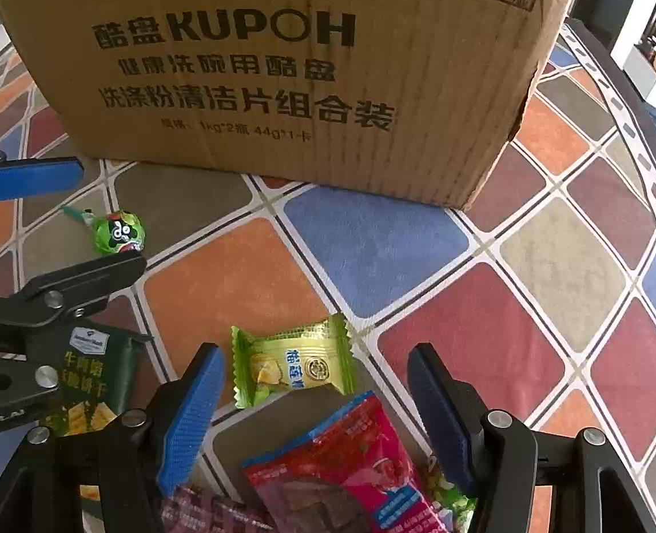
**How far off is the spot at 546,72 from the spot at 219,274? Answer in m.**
0.309 m.

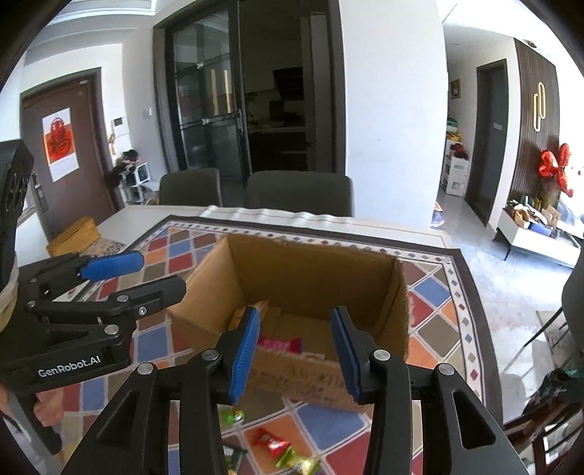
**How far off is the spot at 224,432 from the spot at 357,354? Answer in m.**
0.254 m.

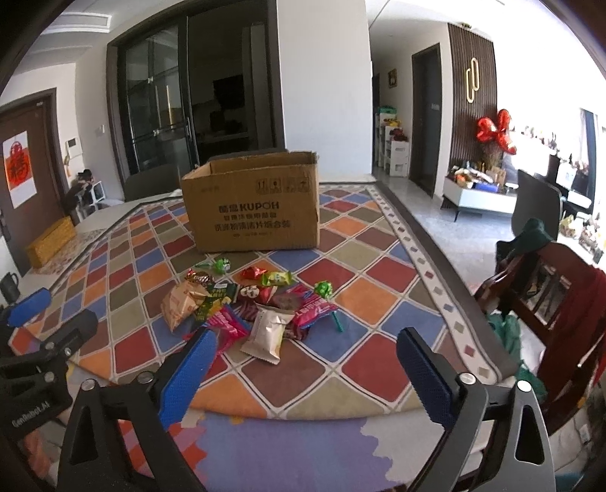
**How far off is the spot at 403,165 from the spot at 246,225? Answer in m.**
3.609 m.

